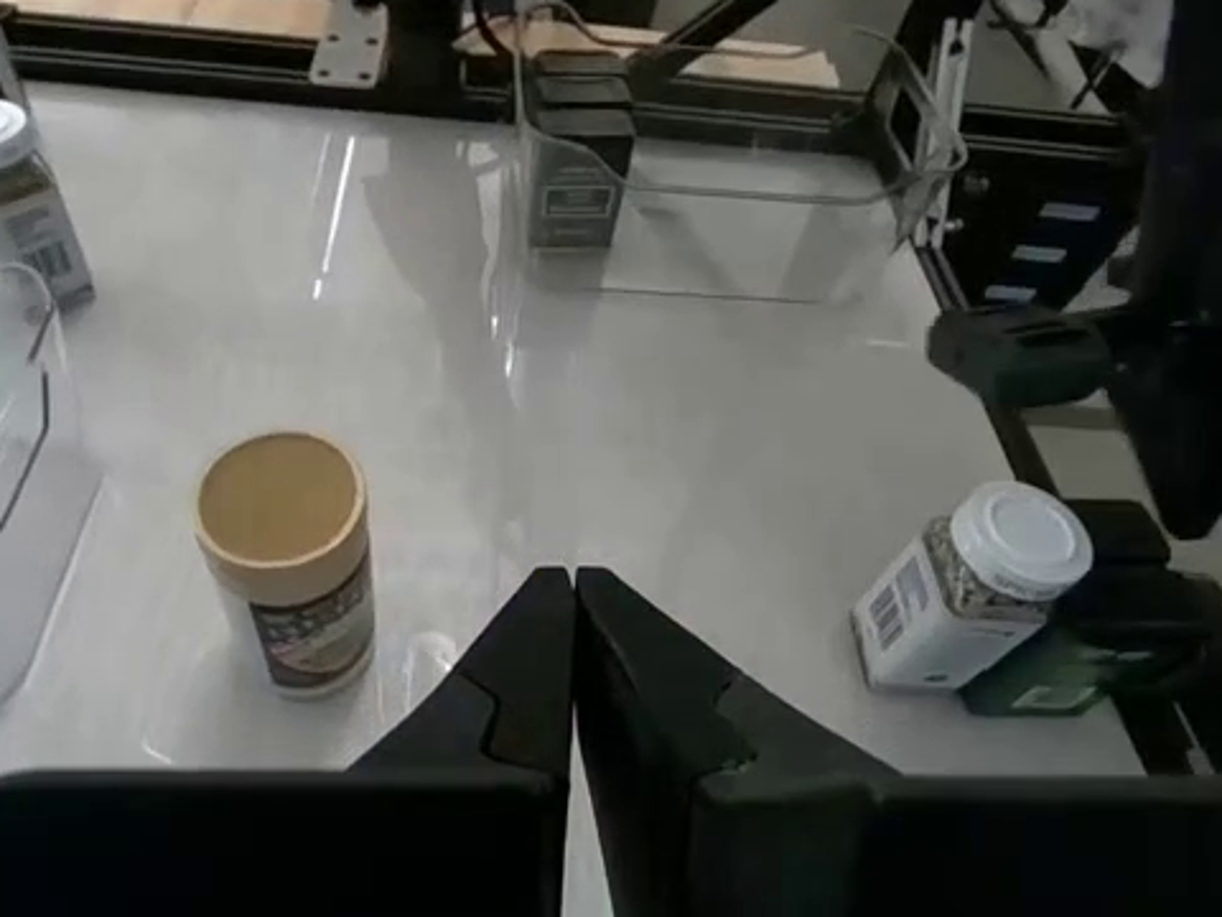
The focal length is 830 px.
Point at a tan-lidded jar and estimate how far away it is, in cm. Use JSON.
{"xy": [288, 561], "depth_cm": 26.3}
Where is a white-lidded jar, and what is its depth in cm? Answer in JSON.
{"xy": [968, 587], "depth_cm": 29.7}
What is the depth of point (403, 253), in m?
0.533
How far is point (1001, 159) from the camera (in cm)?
65.4
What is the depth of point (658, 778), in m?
0.067
